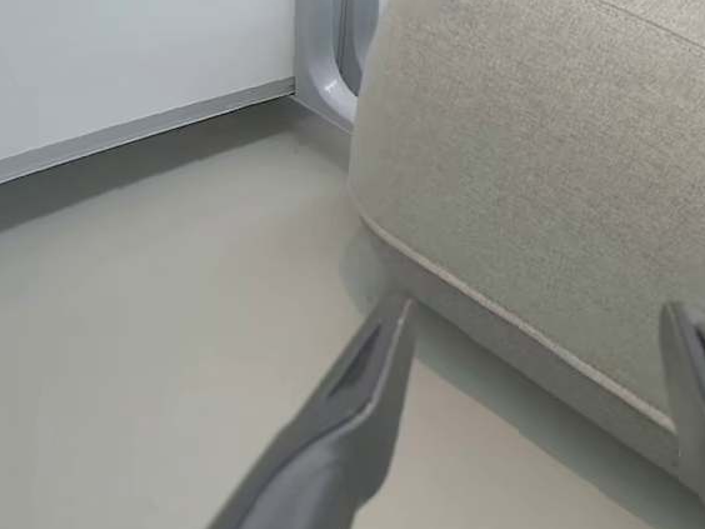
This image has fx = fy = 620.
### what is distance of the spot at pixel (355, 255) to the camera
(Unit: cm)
61.6cm

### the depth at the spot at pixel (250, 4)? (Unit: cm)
61.8cm

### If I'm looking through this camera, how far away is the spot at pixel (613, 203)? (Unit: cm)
31.7cm

